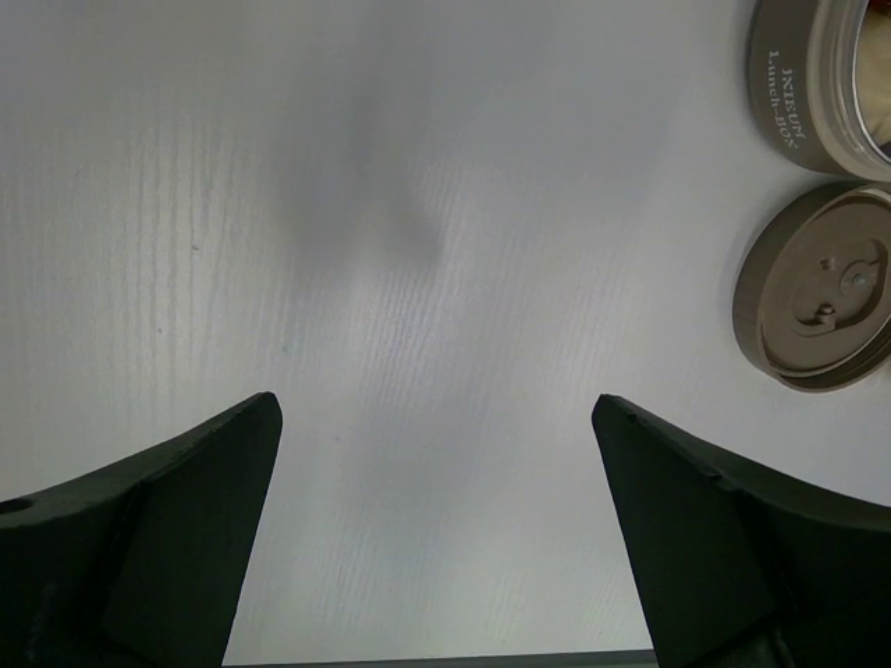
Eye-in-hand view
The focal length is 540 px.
Could you work out how far sideways the hand has to go to line up with the lid seen at (812, 299)?
[A] left 20.4 centimetres [B] right 20.4 centimetres
[B]
What's the remaining forward stroke to the lid seen at (812, 299)?
[A] 60.3 centimetres [B] 13.0 centimetres [C] 6.0 centimetres [D] 28.0 centimetres
[B]
